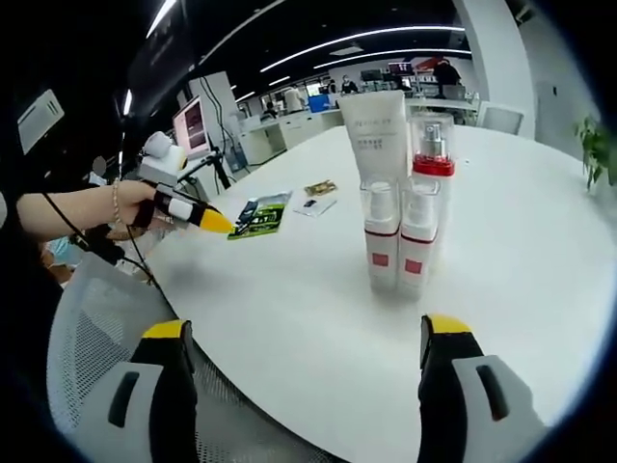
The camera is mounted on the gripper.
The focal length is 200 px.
Q: How far do you reckon the white table @ (289, 289) is from the tall white tube @ (378, 124)? Tell me briefly.
A: 207 mm
Q: Which one is closer to the lens, the red collar @ (432, 159) or the spot at (292, 166), in this image? Answer in a sentence.
A: That's the red collar @ (432, 159).
Q: At what distance from the camera does the white table @ (289, 289) appear? Answer in a sentence.
A: I'd say 246 mm.
Q: How far would I have to move to get from the red collar @ (432, 159) to the spot at (291, 154) in a straight line? Tell me briefly.
A: Close to 722 mm.
